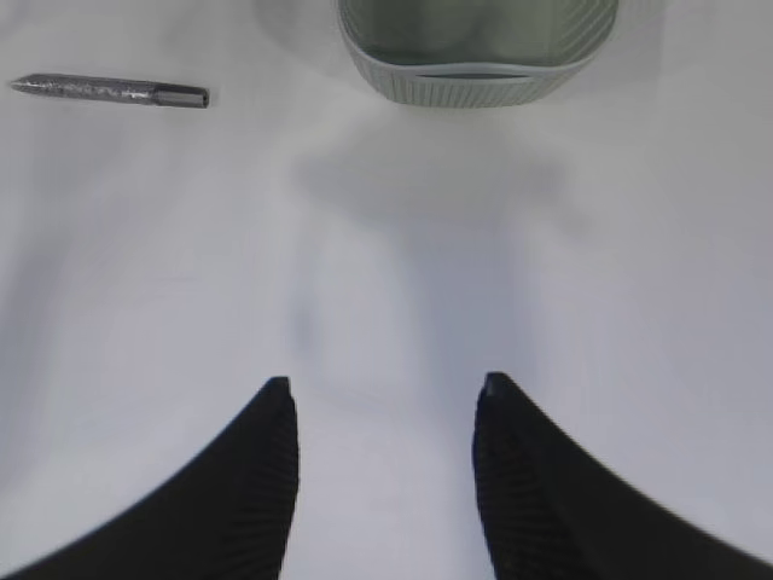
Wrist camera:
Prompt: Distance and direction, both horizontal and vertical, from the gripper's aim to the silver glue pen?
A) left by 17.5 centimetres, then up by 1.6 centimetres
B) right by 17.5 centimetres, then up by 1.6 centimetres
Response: A

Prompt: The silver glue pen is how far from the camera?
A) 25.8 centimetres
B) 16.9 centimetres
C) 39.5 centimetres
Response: C

